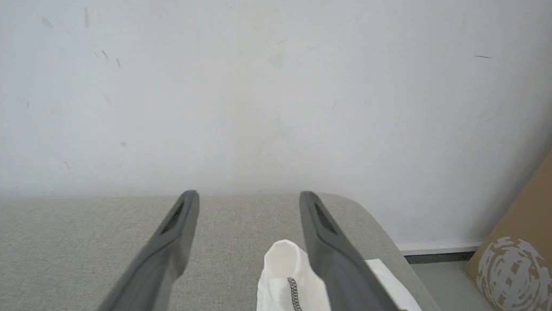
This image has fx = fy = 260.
### Is it the case that the spot at (447, 74) lies farther from the camera than the spot at (150, 1)?
yes

### What depth would a depth sensor at the camera report for the spot at (259, 179) in centimeters?
56.8

### Please determine whether the spot at (273, 185) is closer to the camera than the spot at (293, 219).
no

### What distance is the spot at (96, 70) from the camera at in centimeters?
40.6

### Give me the range from the camera to the spot at (244, 31). I need it in centimeters.
41.3

### I need the actual distance from the spot at (150, 1) to the spot at (273, 185), not the on-screen one. I need it in centimeters.
40.0

